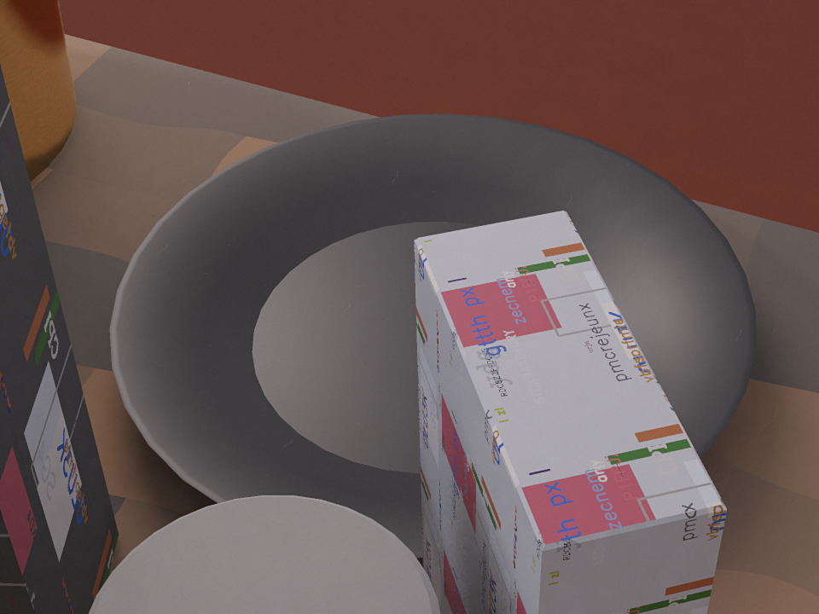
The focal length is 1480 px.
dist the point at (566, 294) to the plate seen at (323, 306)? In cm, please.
Roughly 26.3 cm in a straight line.
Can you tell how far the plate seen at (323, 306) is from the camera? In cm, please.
Its depth is about 58.8 cm.
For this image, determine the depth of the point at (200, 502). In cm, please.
Around 52.1 cm.
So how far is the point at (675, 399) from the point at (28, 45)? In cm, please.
roughly 31.0 cm
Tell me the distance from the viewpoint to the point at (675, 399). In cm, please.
Approximately 53.2 cm.
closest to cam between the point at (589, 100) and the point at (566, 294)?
The point at (566, 294) is nearer the lens.
